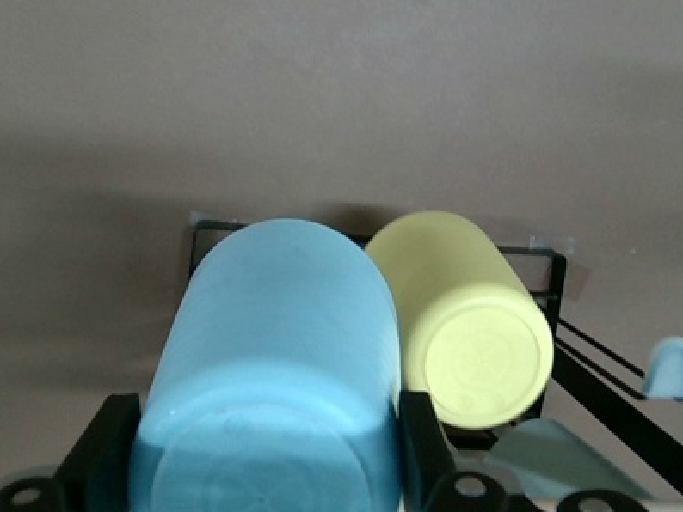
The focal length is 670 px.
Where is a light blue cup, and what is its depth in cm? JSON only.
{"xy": [265, 471], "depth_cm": 13.1}
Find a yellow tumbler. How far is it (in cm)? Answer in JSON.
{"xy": [472, 327], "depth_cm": 23.8}
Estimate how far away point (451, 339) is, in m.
0.239
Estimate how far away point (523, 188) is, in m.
0.412
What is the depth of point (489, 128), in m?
0.402
